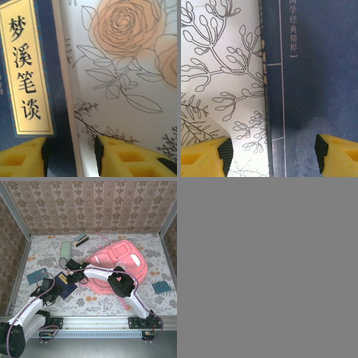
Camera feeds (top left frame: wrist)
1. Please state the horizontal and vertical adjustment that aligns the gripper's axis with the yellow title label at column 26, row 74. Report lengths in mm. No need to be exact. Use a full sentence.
You point straight at the yellow title label at column 26, row 74 after moving 30 millimetres to the left and 40 millimetres up.
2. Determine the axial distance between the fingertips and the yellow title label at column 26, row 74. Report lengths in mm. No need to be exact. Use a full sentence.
For the fingertips to be even with the yellow title label at column 26, row 74, the arm must advance 23 millimetres.
